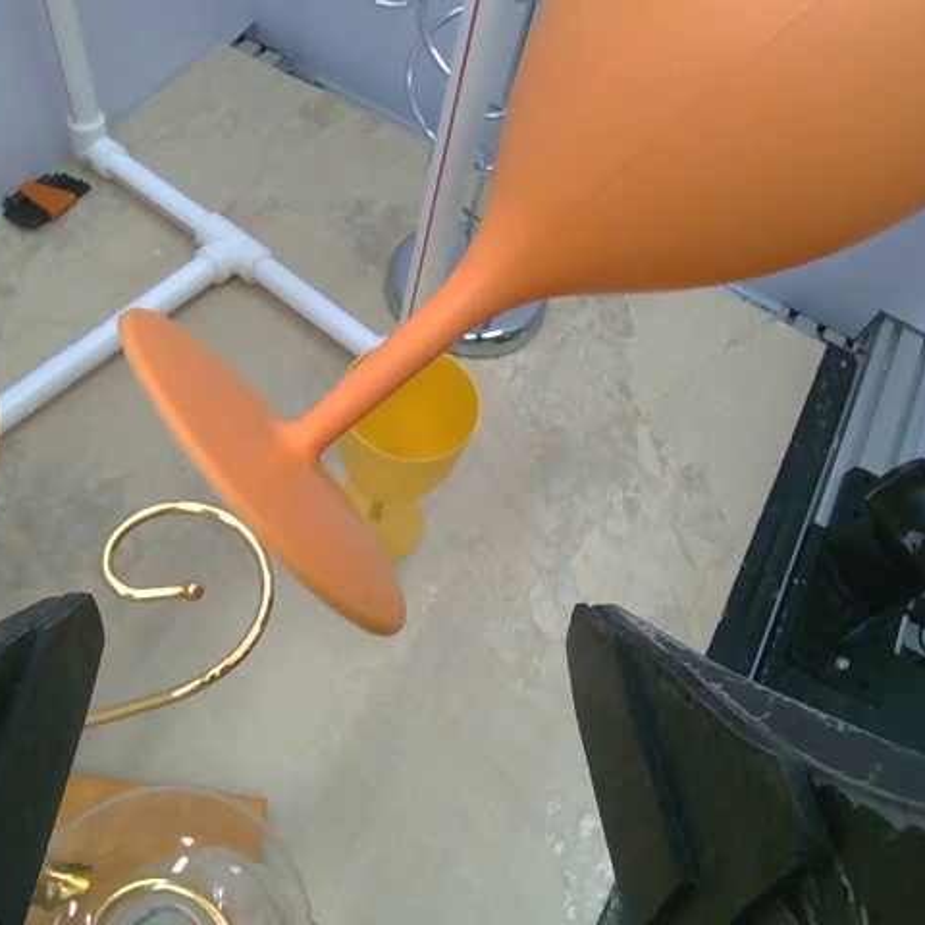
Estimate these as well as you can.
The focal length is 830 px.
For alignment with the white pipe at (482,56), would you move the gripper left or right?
right
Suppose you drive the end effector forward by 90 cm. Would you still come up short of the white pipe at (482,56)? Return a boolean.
false
